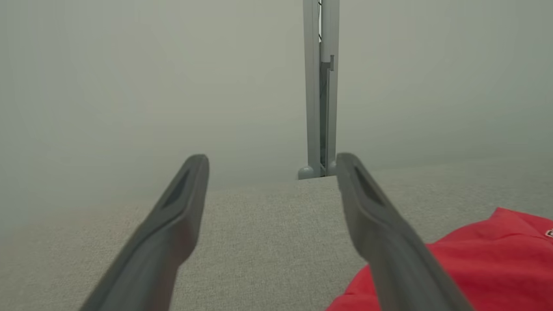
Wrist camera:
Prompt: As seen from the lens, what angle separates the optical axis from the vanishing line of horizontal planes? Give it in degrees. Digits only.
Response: 22

